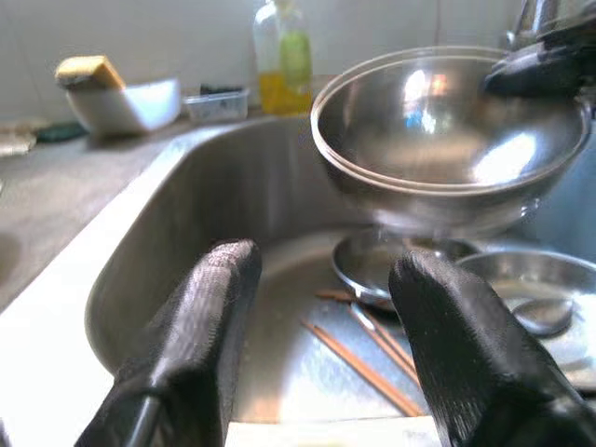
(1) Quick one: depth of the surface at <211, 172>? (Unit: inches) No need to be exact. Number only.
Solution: 16
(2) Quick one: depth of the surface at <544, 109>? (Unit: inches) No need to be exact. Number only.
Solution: 9
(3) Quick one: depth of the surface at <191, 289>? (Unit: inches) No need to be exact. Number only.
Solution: 3
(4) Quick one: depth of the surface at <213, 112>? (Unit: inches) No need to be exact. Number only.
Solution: 19
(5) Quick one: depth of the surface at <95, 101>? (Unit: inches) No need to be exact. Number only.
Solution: 17
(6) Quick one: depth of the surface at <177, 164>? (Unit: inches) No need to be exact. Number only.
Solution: 14
